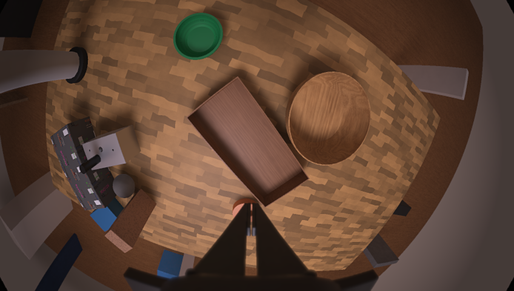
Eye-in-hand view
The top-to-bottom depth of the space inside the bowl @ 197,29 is 1.1 inches.
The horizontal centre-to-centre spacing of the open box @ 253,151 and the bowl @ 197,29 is 8.9 inches.
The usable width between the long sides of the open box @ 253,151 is 4.3 inches.
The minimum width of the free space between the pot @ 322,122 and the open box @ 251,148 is 0.4 inches.
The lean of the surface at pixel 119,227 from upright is 0 deg.
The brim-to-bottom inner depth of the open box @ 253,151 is 1.4 inches.
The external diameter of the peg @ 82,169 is 0.7 inches.
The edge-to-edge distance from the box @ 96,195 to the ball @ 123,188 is 0.8 inches.
